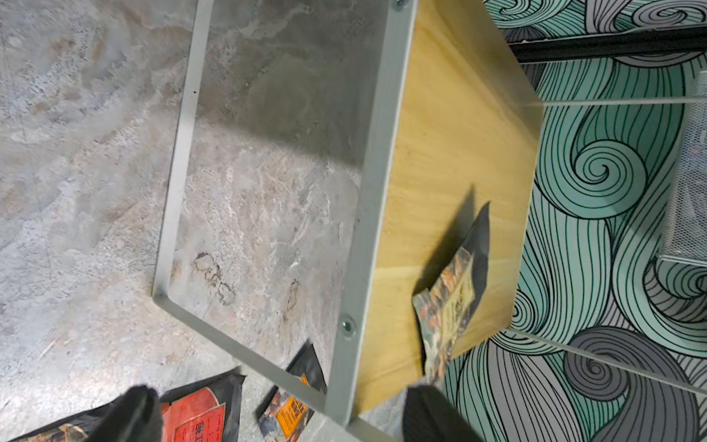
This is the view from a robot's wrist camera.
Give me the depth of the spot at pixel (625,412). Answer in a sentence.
Measured from the camera, the spot at pixel (625,412) is 78.5 cm away.
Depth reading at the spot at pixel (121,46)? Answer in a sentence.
From the look of it, the spot at pixel (121,46) is 20.6 cm from the camera.
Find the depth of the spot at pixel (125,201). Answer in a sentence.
The camera is separated from the spot at pixel (125,201) by 22.5 cm.
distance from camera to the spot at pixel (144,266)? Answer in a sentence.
Measured from the camera, the spot at pixel (144,266) is 24.5 cm away.
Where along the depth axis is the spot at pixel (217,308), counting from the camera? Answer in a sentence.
The range from the camera to the spot at pixel (217,308) is 30.6 cm.
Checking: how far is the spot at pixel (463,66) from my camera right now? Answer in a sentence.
The distance from the camera to the spot at pixel (463,66) is 21.2 cm.
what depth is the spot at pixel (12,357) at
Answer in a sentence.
In camera coordinates, the spot at pixel (12,357) has a depth of 18.8 cm.
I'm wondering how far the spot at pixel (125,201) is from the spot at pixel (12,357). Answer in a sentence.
The distance of the spot at pixel (12,357) from the spot at pixel (125,201) is about 9.7 cm.
